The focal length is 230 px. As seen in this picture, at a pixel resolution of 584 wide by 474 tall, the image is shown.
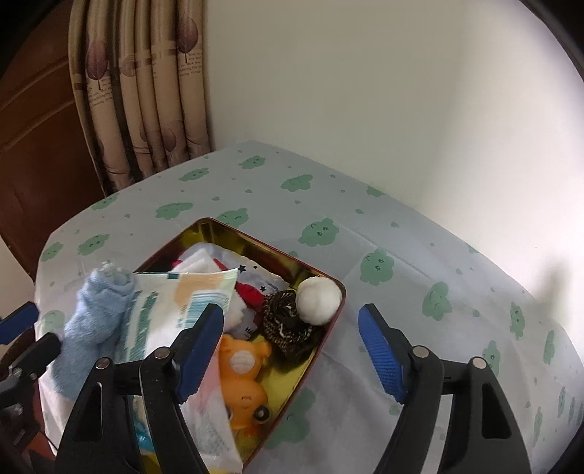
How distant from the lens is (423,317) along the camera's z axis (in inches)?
8.86

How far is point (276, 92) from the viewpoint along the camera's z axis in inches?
16.83

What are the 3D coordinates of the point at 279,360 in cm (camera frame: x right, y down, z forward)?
(-0.9, 9.2, 16.8)

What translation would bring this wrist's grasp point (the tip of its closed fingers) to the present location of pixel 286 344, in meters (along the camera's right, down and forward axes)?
(-0.005, 0.038, 0.033)

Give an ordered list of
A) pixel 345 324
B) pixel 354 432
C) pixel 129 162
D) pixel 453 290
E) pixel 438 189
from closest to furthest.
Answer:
pixel 354 432 → pixel 345 324 → pixel 453 290 → pixel 438 189 → pixel 129 162

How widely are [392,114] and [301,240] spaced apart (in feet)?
0.855

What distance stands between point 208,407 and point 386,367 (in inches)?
3.95

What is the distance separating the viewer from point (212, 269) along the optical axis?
7.01 inches

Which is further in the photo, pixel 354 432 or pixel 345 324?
pixel 345 324

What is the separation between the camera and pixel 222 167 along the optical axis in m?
0.437

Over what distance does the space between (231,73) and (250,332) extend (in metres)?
0.649

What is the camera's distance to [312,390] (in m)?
0.171

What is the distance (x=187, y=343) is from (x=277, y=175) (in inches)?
15.14

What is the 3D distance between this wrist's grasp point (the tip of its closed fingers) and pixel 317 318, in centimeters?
5.1

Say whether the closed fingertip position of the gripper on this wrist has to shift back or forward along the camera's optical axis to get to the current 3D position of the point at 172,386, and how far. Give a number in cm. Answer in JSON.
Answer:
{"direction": "back", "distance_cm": 7.3}

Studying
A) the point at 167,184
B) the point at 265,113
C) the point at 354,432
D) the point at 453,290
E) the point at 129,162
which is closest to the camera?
the point at 354,432

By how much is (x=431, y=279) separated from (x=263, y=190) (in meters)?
0.303

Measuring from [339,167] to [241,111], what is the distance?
34.1 centimetres

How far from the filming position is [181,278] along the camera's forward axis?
0.475ft

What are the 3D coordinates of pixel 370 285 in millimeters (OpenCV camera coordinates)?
(95, 45, 256)

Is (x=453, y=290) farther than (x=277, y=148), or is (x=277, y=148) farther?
(x=277, y=148)

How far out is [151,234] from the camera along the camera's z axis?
286mm

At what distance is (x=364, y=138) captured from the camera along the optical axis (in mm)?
358

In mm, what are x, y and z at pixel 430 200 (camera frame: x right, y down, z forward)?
(241, -82, 329)

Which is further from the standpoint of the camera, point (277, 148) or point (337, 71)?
point (277, 148)

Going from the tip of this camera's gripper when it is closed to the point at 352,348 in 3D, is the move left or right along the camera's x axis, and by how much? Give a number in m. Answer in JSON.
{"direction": "right", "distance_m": 0.060}

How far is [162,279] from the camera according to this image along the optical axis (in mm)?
145
